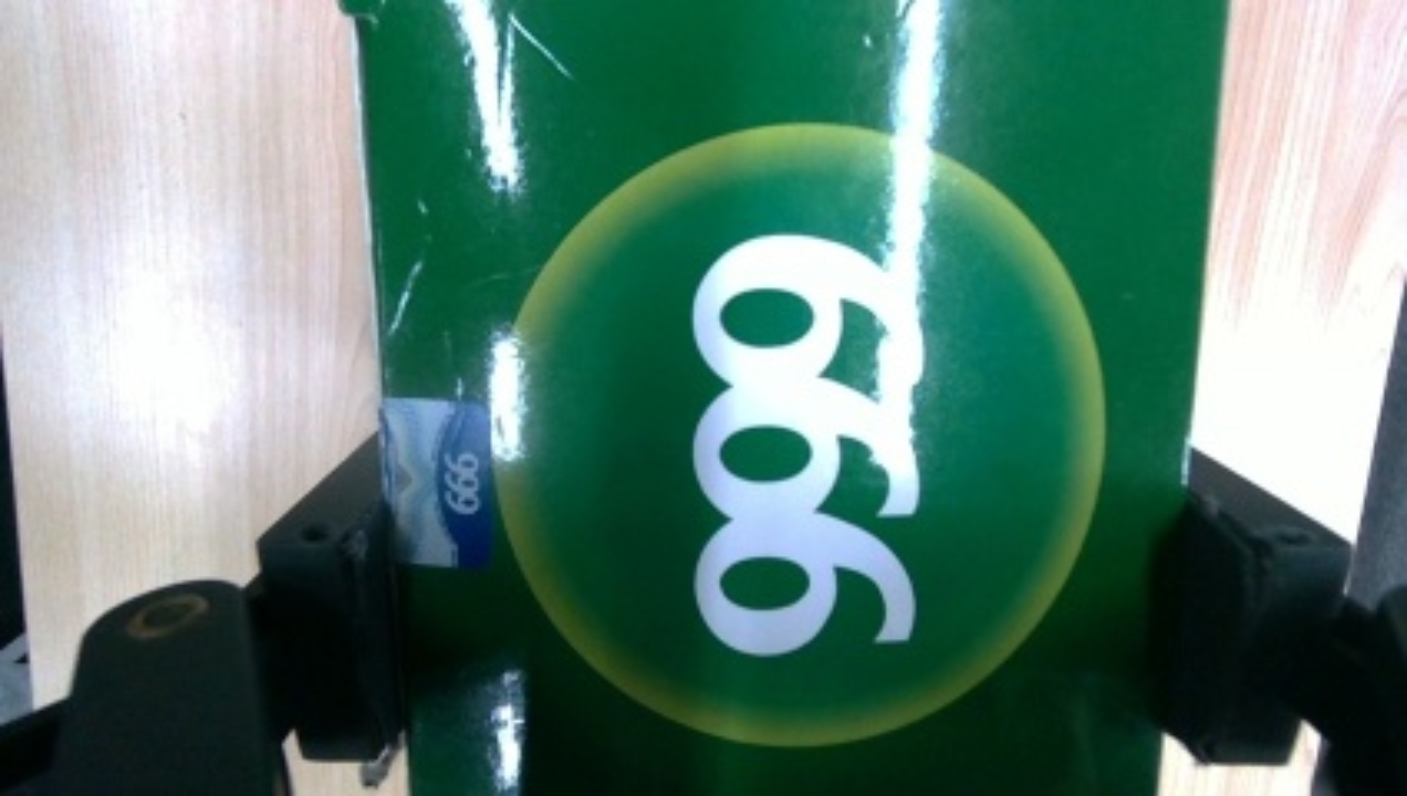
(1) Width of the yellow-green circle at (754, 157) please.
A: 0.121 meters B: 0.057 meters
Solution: B
